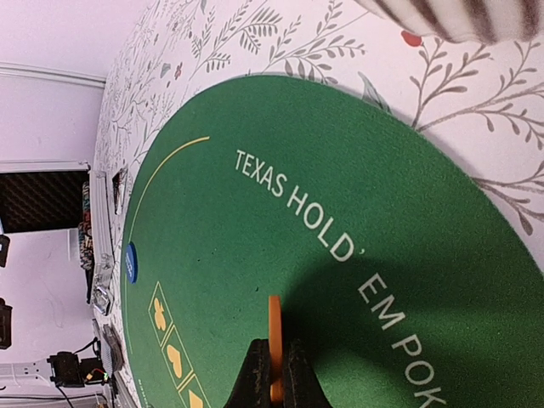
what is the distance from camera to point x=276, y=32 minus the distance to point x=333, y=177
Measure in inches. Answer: 1.2
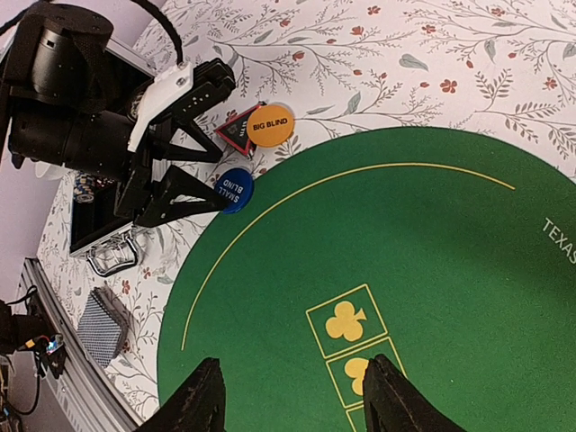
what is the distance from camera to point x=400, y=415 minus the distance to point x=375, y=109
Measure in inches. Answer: -8.1
